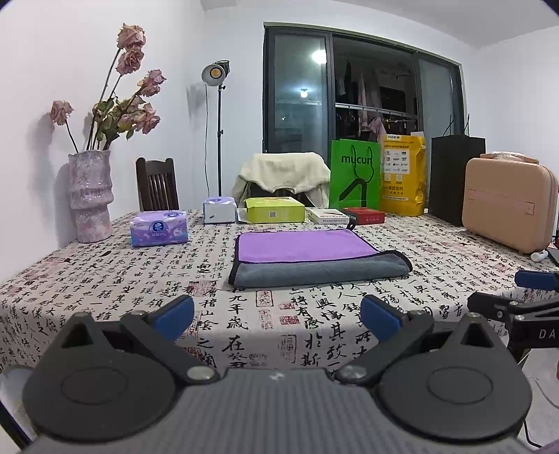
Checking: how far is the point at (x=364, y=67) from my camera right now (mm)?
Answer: ~2984 mm
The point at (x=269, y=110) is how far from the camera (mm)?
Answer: ~2193 mm
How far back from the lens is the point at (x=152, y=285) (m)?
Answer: ~0.361 m
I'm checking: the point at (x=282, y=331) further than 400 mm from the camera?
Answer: No
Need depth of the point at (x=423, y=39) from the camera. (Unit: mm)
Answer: ~1986 mm
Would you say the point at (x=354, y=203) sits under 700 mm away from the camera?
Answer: No
